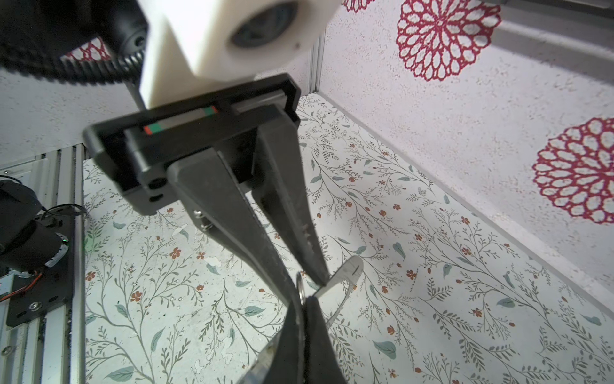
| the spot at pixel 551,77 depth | 35cm |
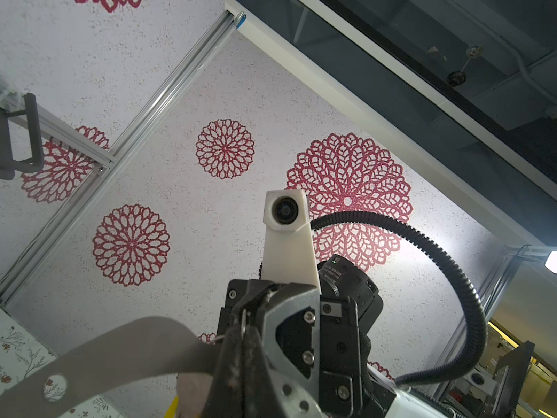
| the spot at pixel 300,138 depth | 72cm |
